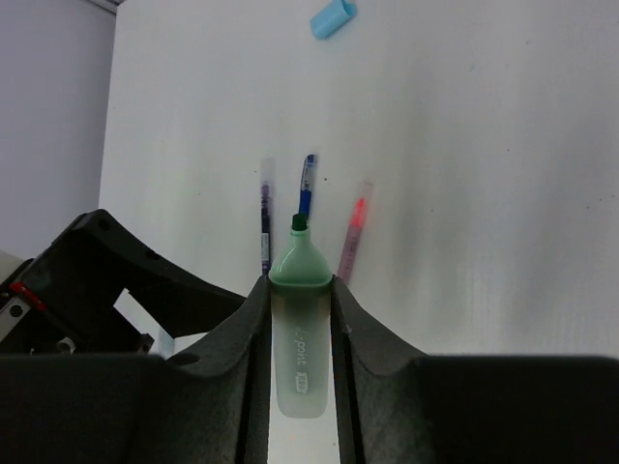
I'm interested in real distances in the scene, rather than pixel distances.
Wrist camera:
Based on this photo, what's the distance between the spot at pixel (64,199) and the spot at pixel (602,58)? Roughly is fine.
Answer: 81 cm.
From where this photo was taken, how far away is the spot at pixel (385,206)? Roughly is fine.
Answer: 33 cm.
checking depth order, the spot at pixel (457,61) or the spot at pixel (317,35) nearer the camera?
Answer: The spot at pixel (457,61).
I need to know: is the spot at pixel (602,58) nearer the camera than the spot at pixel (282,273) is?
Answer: No.
